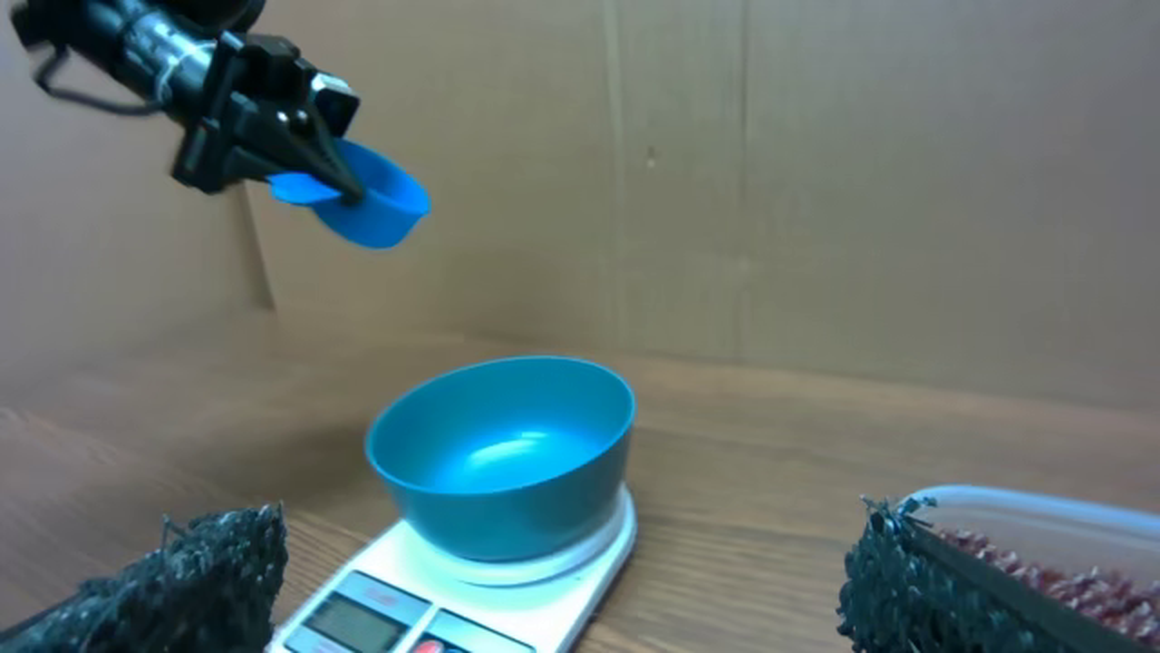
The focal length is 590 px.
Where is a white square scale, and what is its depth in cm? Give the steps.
Pixel: (412, 599)
Edge pixels: (294, 615), (624, 563)
Size in pixels = √((624 - 294)² + (615 - 563)²) = 334 px
Actual size ≈ 19.8 cm
Depth = focal length · actual size / size in pixels = 590 · 19.8 / 334 = 35.0 cm
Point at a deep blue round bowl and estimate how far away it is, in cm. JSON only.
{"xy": [497, 447], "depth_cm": 44.5}
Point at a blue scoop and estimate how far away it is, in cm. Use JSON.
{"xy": [372, 224], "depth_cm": 39.6}
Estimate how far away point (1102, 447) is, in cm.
44.8
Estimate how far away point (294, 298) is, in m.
1.001
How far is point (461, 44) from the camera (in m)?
0.700
